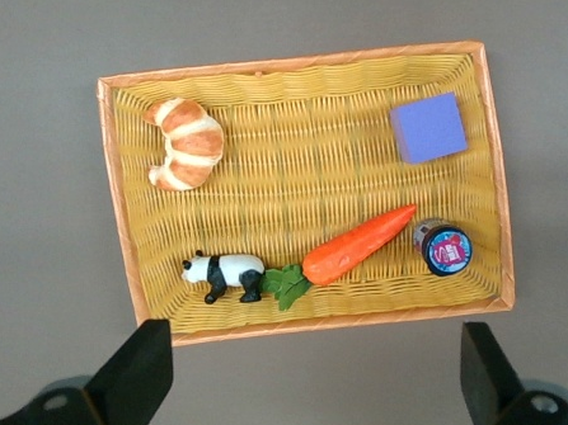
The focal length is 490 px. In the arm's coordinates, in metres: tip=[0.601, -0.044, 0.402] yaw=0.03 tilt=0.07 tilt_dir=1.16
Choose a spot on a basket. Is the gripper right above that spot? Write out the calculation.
Basket: pixel (310, 166)
Going straight down, the gripper lands at: (328, 210)
Offset right in the picture ≈ -0.019 m
Offset up in the picture ≈ 0.051 m
Picture right, in the arm's axes = (cos(yaw), sin(yaw)) = (cos(0.03), sin(0.03)) = (1.000, 0.030)
Picture up, in the arm's axes = (-sin(yaw), cos(yaw)) = (-0.030, 1.000)
Move = offset right × picture right + offset up × picture up = -0.019 × (1.000, 0.030) + 0.051 × (-0.030, 1.000) = (-0.021, 0.050) m
Goal = tip + move = (0.601, -0.044) + (-0.021, 0.050) = (0.580, 0.006) m
Length of the move = √((-0.021)² + 0.050²) = 0.054 m
Lined up (within 0.02 m)? 0.054 ≥ 0.02, so no
